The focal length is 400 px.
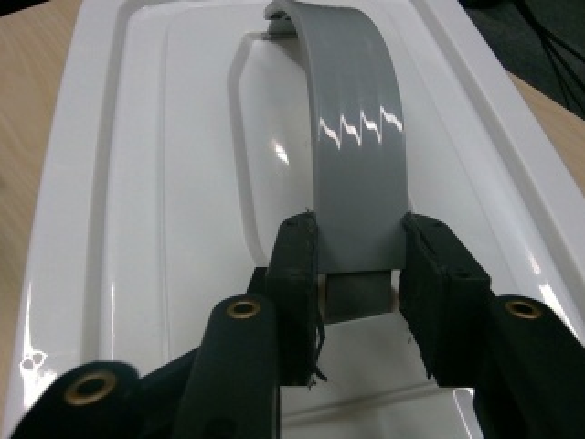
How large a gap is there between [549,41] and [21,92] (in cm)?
156.5

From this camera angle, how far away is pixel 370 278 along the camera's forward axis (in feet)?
0.306

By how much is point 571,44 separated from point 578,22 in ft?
0.484

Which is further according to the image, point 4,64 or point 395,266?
point 4,64

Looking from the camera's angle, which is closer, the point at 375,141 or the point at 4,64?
the point at 375,141

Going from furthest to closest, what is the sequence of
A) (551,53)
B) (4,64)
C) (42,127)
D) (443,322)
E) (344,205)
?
(551,53) > (4,64) > (42,127) > (344,205) > (443,322)

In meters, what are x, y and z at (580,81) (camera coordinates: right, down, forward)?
(0.936, -0.449, 1.205)

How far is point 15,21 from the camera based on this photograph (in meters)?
0.391

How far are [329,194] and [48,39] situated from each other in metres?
0.399

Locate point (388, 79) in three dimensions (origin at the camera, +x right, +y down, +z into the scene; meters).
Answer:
(0.024, -0.035, 0.099)

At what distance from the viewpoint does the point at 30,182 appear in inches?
11.72

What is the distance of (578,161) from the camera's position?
297 millimetres

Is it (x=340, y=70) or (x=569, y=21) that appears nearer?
(x=340, y=70)

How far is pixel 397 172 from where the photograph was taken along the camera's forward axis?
0.093 metres

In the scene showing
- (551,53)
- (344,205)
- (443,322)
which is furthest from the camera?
(551,53)

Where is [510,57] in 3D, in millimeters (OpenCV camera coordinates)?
(733, -544, 1267)

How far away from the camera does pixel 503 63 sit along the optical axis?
125.3 centimetres

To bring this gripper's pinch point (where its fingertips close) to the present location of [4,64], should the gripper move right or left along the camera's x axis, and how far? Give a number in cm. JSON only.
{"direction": "left", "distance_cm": 26.4}

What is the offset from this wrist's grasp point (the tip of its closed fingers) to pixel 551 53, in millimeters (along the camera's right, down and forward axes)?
(863, -572, 1162)

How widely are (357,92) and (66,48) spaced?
0.369 m

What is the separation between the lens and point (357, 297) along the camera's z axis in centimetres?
9.4

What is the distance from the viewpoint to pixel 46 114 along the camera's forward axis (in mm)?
331

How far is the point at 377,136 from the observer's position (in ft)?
0.306

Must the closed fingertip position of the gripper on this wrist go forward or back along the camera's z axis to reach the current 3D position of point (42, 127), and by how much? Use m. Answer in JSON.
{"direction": "forward", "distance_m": 0.213}

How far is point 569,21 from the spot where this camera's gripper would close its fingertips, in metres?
1.762

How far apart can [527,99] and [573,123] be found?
1.68 inches

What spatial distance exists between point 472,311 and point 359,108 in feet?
0.174
